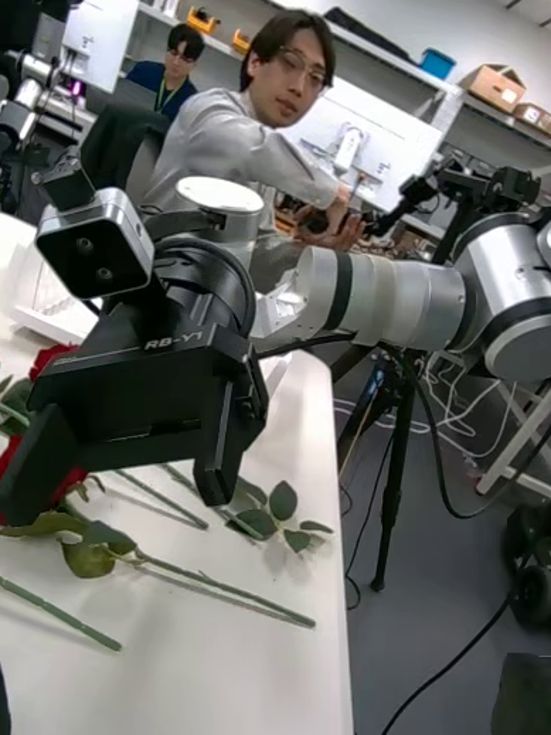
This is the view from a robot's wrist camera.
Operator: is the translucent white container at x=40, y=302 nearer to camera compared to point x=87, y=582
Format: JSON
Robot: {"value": false}
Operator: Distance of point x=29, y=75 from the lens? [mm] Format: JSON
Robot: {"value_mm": 2091}
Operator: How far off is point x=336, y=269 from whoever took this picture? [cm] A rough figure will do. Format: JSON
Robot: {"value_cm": 44}
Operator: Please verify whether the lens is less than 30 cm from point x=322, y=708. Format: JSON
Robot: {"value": false}
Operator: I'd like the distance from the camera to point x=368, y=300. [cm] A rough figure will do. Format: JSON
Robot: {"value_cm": 45}
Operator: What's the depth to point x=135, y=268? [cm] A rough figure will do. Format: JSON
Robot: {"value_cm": 27}
